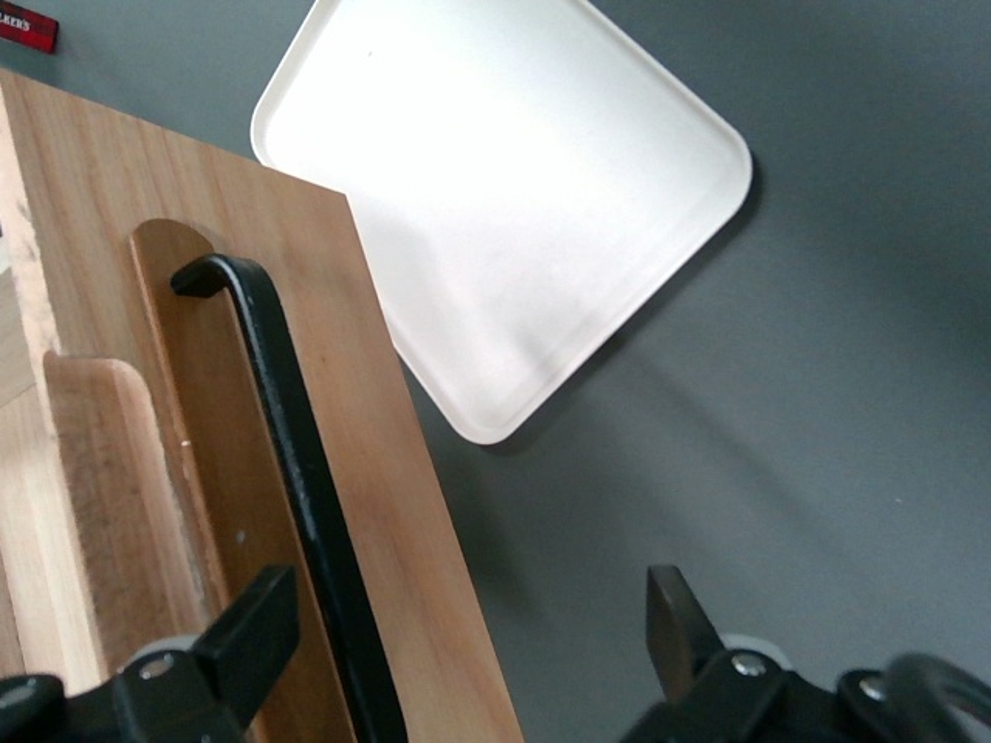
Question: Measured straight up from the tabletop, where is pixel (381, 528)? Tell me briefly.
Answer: Pixel (381, 528) is 20.8 centimetres above the tabletop.

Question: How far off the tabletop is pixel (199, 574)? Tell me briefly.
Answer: Measured up from the tabletop, pixel (199, 574) is at 28.4 centimetres.

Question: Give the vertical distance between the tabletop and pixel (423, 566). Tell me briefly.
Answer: Pixel (423, 566) is 19.1 centimetres above the tabletop.

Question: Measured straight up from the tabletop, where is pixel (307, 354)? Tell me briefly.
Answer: Relative to the tabletop, the height of pixel (307, 354) is 21.6 centimetres.

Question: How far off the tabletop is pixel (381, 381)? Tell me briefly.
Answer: Pixel (381, 381) is 17.7 centimetres above the tabletop.

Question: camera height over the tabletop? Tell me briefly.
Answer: The camera is 38.2 centimetres above the tabletop.

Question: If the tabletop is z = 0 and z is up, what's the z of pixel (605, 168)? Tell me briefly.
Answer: Pixel (605, 168) is 0.0 centimetres above the tabletop.

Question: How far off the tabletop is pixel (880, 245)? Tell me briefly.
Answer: Relative to the tabletop, the height of pixel (880, 245) is 0.0 centimetres.

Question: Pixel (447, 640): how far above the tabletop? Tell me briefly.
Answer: Relative to the tabletop, the height of pixel (447, 640) is 19.2 centimetres.

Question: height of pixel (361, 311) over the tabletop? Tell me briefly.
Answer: Measured up from the tabletop, pixel (361, 311) is at 17.5 centimetres.

